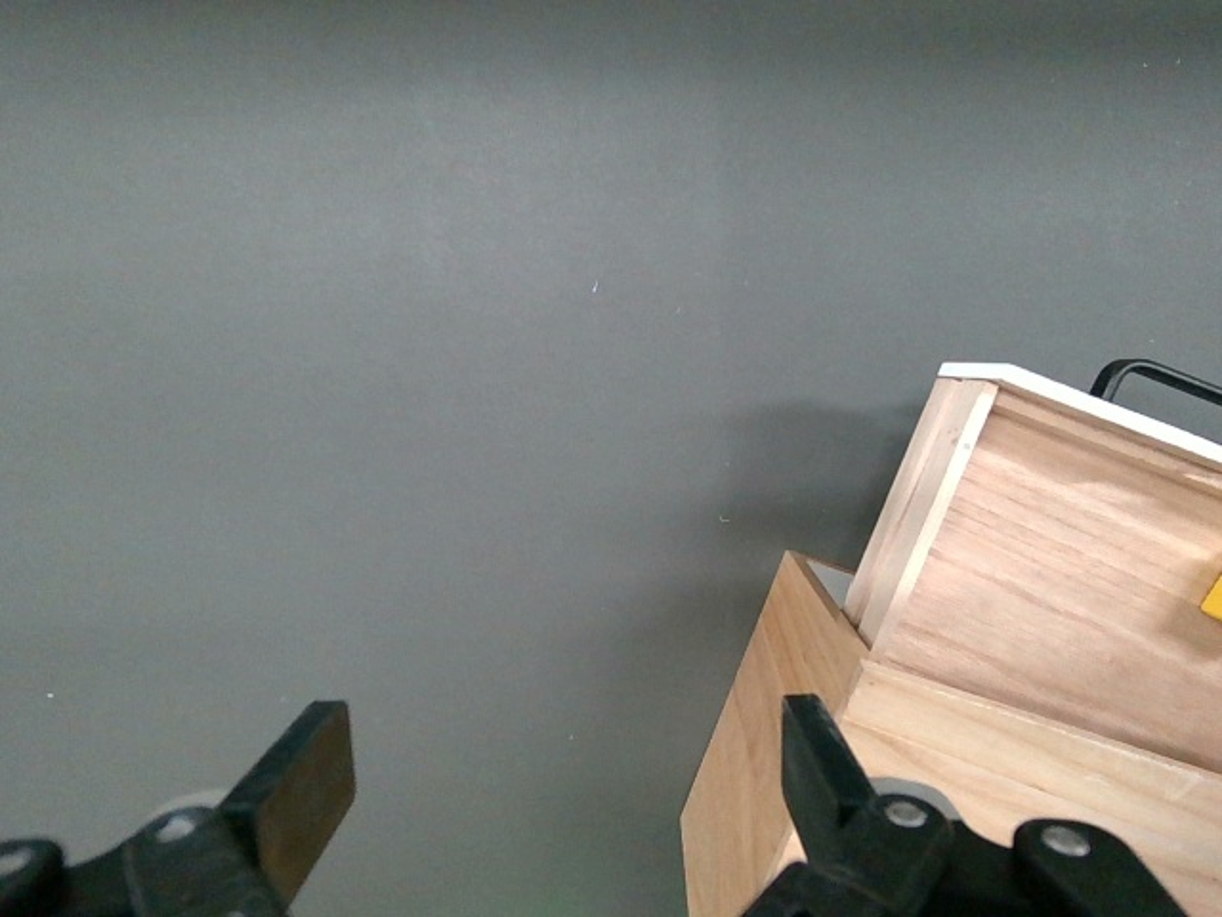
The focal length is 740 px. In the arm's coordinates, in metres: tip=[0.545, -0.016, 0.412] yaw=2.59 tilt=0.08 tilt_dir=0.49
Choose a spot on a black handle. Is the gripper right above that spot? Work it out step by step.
Black handle: at (1114, 373)
Going straight down, the gripper lands at: (626, 459)
Error right in the picture ≈ 0.277 m
Error up in the picture ≈ 0.068 m
Picture right, in the arm's axes = (cos(yaw), sin(yaw)) = (cos(2.59), sin(2.59)) = (-0.852, 0.524)
Picture up, in the arm's axes = (-sin(yaw), cos(yaw)) = (-0.524, -0.852)
Move = error right * picture right + error up * picture up = 0.277 * (-0.852, 0.524) + 0.068 * (-0.524, -0.852) = (-0.272, 0.087) m
Target = tip + move = (0.545, -0.016) + (-0.272, 0.087) = (0.273, 0.071) m
Length of the move = sqrt((-0.272)^2 + 0.087^2) = 0.286 m
Lined up (within 0.02 m)? 0.286 >= 0.02, so no
